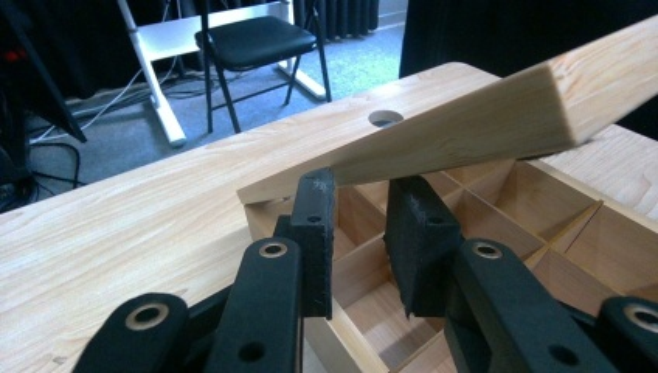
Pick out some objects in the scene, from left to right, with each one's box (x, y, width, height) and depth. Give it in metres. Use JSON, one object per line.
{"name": "black curtain", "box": [14, 0, 365, 98], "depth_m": 1.653}
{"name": "white metal desk frame", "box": [118, 0, 208, 146], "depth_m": 1.500}
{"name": "black folding chair", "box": [196, 0, 136, 134], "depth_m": 1.197}
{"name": "wooden compartment box", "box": [247, 160, 411, 211], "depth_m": 0.268}

